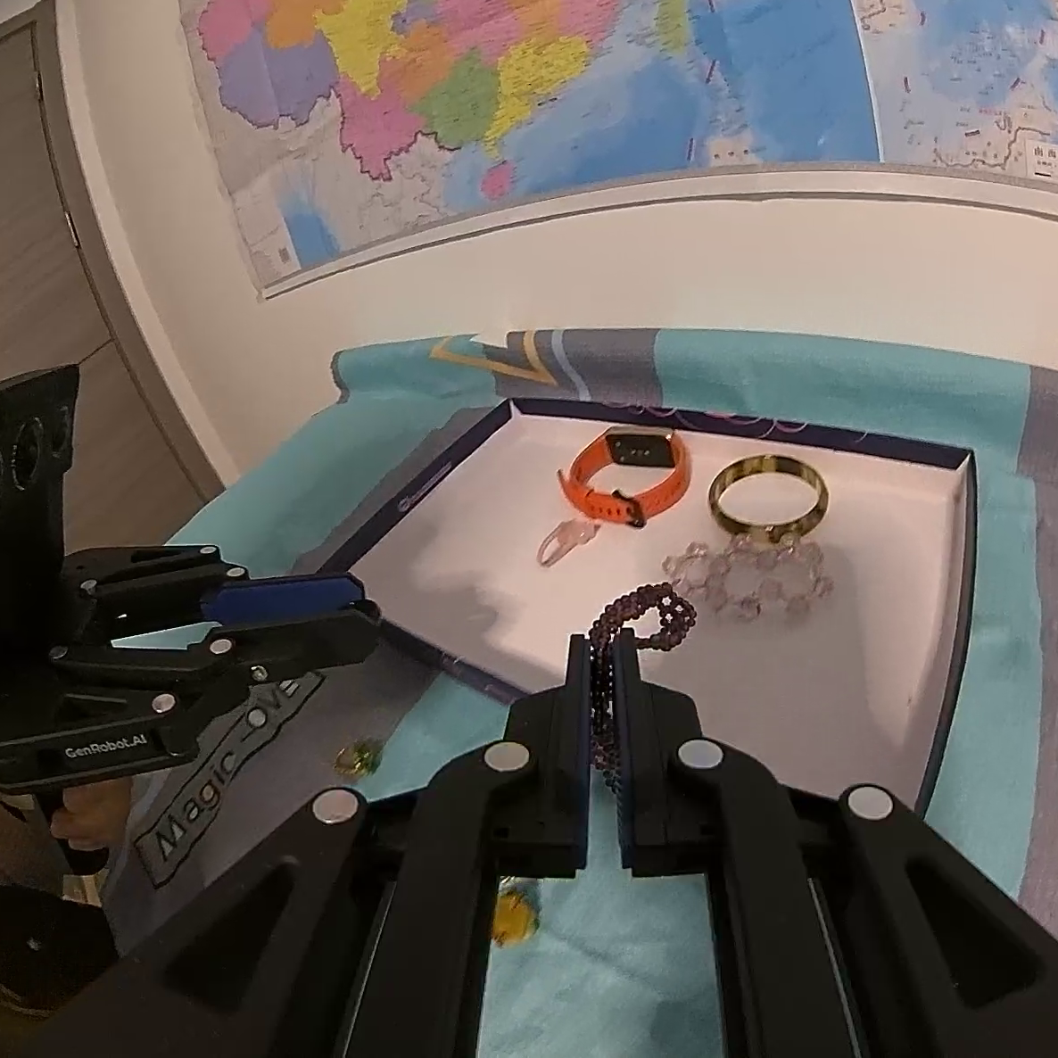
Question: Is a rightward move in the image the correct choice for getting from the coloured map to the orange watch?
Answer: yes

Question: If you extend the line from the coloured map through the orange watch beyond the orange watch, does it keep heading left or right horizontally?
Answer: right

Question: Sweeping a ruler's edge top-to-bottom across the picture, which object does it meet first, the orange watch or the coloured map?
Answer: the coloured map

